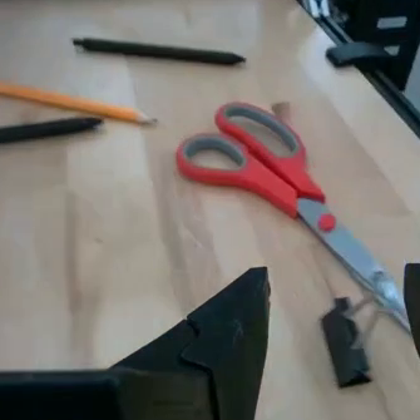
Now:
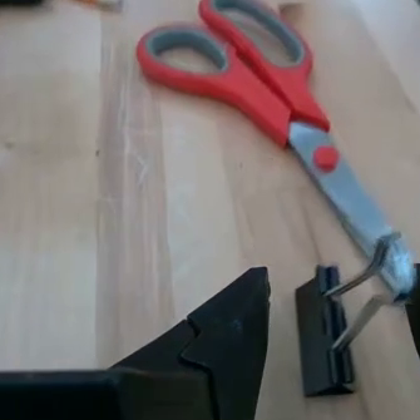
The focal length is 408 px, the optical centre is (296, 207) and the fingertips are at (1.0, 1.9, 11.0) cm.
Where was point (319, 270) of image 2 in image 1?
[336, 302]
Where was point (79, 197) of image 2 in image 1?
[157, 271]
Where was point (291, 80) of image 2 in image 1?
[292, 167]
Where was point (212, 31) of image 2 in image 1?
[228, 136]
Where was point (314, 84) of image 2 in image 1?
[309, 167]
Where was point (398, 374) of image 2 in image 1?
[398, 364]
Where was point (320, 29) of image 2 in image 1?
[305, 120]
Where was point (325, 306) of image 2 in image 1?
[344, 323]
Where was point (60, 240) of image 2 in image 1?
[151, 302]
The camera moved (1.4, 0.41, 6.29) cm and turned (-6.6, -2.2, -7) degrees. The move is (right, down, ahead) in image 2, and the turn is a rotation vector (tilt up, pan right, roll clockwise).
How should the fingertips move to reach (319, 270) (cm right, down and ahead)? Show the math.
Same point in image 1: (336, 302)
Lens distortion: small
With the camera's turn undone = (336, 302) rotated by (6.6, 2.2, 7) degrees = (342, 259)
Parallax in x = 342 - 319 = 23 px
Pixels from centre = 342 - 296 = 46 px
Depth = (focal length * move right - pixels from centre * move ahead) / parallax = (408 * 1.4 - 46 * 6.29) / 23 = (571.2 - 289.34) / 23 = 281.86 / 23 = 12.3 cm
Right of the camera = (x - centre x) * depth / focal length = (319 - 296) * 12.3 / 408 = 0.7 cm
Down from the camera = (y - centre y) * depth / focal length = (270 - 207) * 12.3 / 408 = 1.9 cm
Offset = (right, down, depth) - fingertips = (0.7, 1.9, 12.3) - (1.0, 1.9, 11.0) = (-0.3, 0.0, 1.3) cm
Between the fingers? maybe
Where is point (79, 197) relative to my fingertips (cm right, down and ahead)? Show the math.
Same point in image 1: (157, 271)
Lens distortion: small
With the camera's turn undone = (157, 271) rotated by (6.6, 2.2, 7) degrees = (172, 207)
Parallax in x = 172 - 79 = 93 px
Pixels from centre = 172 - 296 = -124 px
Depth = (focal length * move right - pixels from centre * move ahead) / parallax = (408 * 1.4 - (-124) * 6.29) / 93 = (571.2 - (-779.96)) / 93 = 1351.16 / 93 = 14.5 cm
Right of the camera = (x - centre x) * depth / focal length = (79 - 296) * 14.5 / 408 = -7.7 cm
Down from the camera = (y - centre y) * depth / focal length = (197 - 207) * 14.5 / 408 = -0.4 cm
Offset = (right, down, depth) - fingertips = (-7.7, -0.4, 14.5) - (1.0, 1.9, 11.0) = (-8.7, -2.3, 3.5) cm
Between the fingers? no
